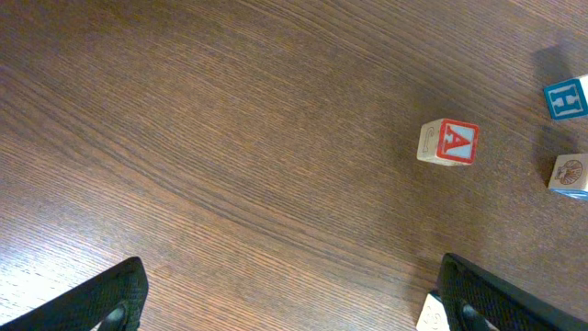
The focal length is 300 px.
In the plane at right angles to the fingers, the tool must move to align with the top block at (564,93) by 8.7 inches to the right and 0.8 inches up.
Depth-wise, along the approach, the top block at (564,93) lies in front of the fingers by 6.8 inches.
